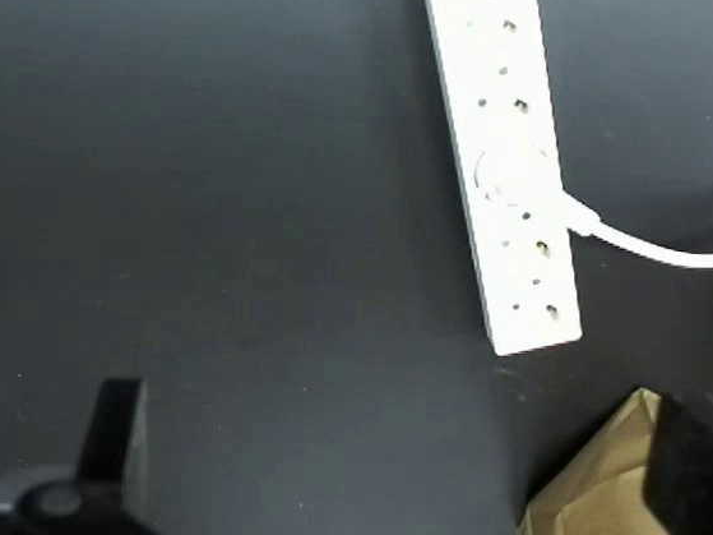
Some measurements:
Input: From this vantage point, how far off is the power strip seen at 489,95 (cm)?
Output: 51.6
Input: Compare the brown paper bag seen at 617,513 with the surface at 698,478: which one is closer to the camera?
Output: surface at 698,478
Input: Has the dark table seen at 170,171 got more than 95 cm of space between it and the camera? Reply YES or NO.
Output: NO
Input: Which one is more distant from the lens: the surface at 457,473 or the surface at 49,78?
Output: surface at 457,473
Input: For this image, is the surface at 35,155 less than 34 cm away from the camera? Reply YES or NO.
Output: NO
